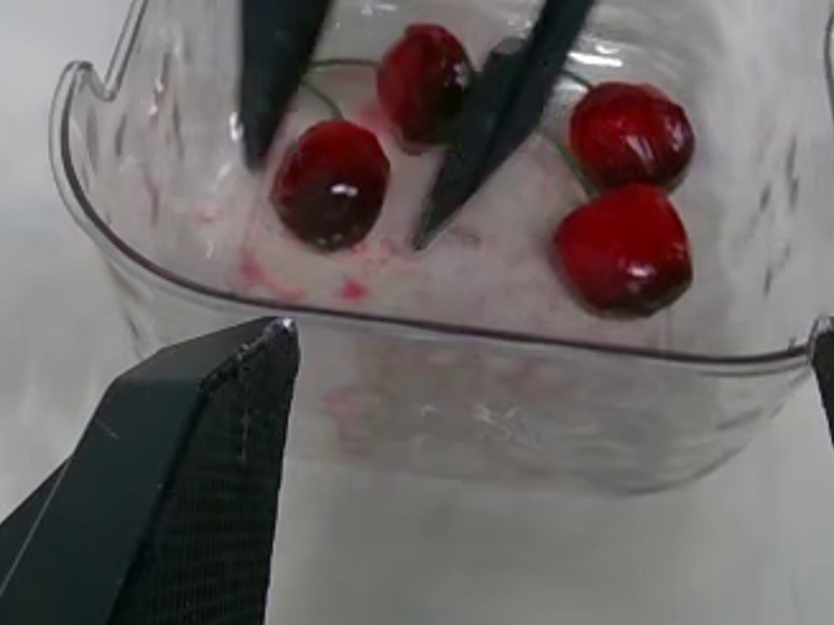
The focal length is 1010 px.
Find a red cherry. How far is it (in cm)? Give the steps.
Location: (623, 261)
Endpoints: (593, 199), (657, 310)
Apparent size = sqrt((657 - 593)^2 + (310 - 199)^2) = 128 px
Real size ≈ 3.0 cm
Distance from the camera = focal length * real size / apparent size = 1010 * 3.0 / 128 = 23.7 cm
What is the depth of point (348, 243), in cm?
23.9
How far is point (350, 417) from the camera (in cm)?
20.7
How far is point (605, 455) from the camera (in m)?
0.219
